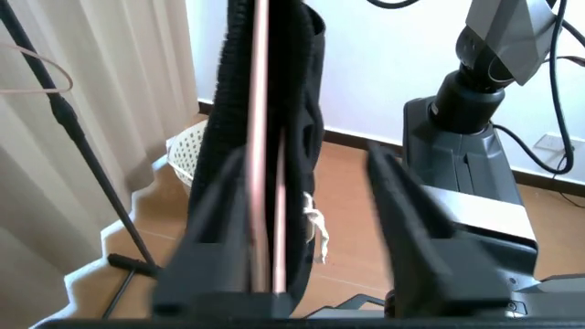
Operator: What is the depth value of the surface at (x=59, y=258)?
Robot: Approximately 1020 millimeters.
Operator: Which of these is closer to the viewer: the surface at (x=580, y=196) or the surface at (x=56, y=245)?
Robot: It's the surface at (x=56, y=245).
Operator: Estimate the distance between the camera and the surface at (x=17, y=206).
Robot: Its depth is about 821 millimeters.
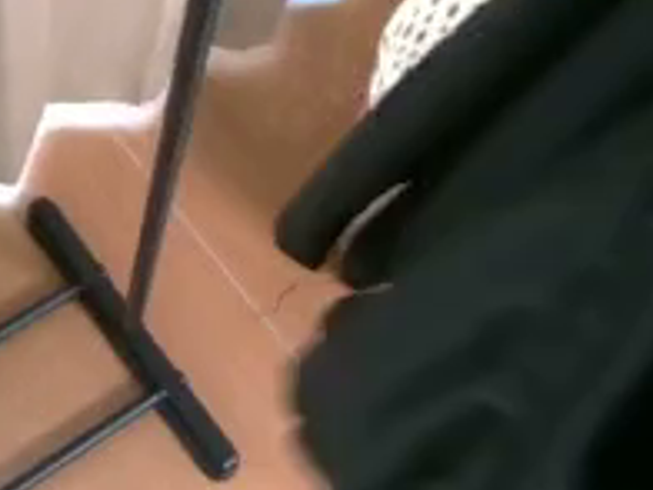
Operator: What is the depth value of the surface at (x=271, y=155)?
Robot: Approximately 1413 millimeters.
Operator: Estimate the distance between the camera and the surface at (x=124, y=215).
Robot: Its depth is about 1336 millimeters.
